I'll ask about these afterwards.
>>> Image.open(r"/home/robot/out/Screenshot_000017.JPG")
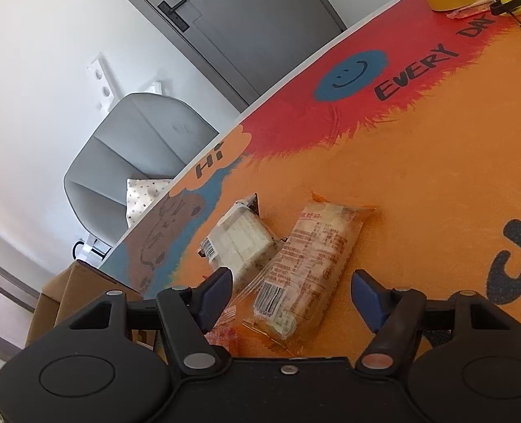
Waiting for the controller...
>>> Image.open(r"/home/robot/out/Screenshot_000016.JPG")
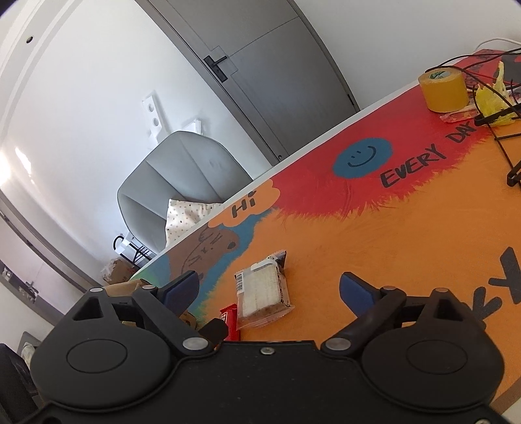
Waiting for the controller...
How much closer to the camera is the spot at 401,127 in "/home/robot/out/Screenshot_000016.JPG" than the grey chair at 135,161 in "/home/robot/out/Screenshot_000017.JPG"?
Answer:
544mm
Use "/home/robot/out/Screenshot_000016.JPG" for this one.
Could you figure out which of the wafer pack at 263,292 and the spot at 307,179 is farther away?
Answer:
The spot at 307,179
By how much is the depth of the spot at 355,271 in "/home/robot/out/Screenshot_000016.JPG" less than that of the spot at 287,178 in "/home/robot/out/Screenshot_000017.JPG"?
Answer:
48mm
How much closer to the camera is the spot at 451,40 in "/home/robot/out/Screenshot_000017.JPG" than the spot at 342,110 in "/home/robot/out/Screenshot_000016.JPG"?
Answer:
1533mm
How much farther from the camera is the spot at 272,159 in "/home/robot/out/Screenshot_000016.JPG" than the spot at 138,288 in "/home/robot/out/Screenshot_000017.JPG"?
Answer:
1574mm
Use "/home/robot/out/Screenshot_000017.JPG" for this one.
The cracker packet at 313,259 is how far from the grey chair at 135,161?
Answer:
Approximately 826mm
